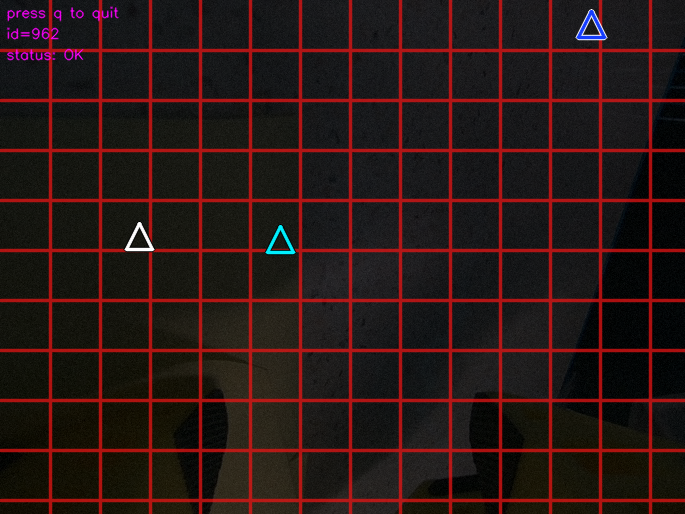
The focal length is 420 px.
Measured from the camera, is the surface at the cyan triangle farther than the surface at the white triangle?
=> yes
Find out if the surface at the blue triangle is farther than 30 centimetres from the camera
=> no
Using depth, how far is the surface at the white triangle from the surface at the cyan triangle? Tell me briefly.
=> Around 3.4 centimetres.
